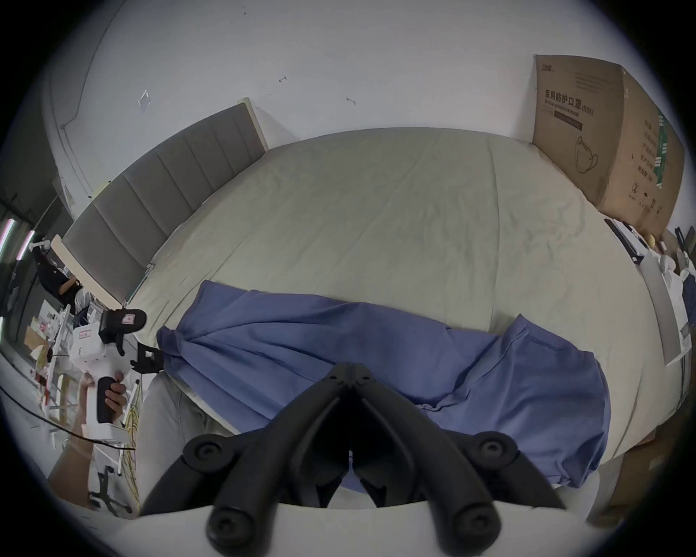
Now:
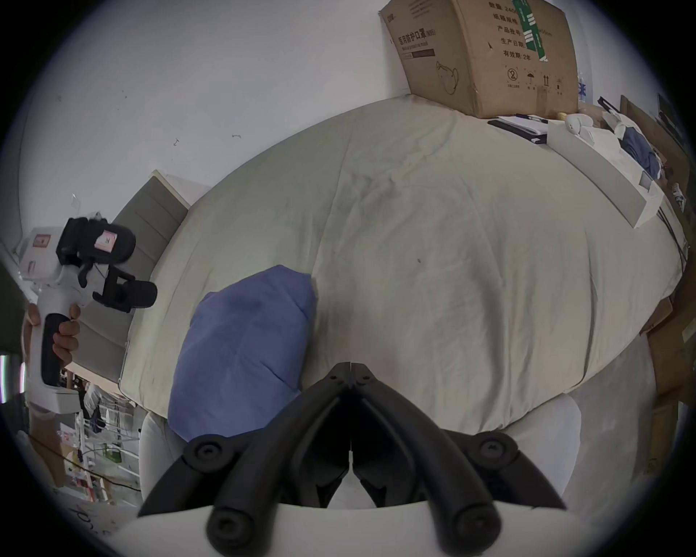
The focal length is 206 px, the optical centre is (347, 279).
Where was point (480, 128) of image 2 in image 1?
[601, 224]
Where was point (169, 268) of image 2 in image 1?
[237, 206]
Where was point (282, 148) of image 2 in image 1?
[402, 137]
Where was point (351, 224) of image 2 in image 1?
[522, 277]
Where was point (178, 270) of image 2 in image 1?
[252, 214]
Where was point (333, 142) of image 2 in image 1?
[473, 162]
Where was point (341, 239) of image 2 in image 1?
[515, 290]
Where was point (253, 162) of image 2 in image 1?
[362, 135]
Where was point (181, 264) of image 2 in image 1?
[259, 209]
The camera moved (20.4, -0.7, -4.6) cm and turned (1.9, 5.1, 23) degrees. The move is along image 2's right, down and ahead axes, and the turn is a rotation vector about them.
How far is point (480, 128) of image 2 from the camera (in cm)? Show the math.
Same point in image 1: (601, 224)
Lens distortion: too large to triangulate
Depth by eye ≈ 34.1 cm
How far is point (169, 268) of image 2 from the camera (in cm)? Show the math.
Same point in image 1: (237, 206)
Lens distortion: too large to triangulate
Depth by eye ≈ 56.7 cm
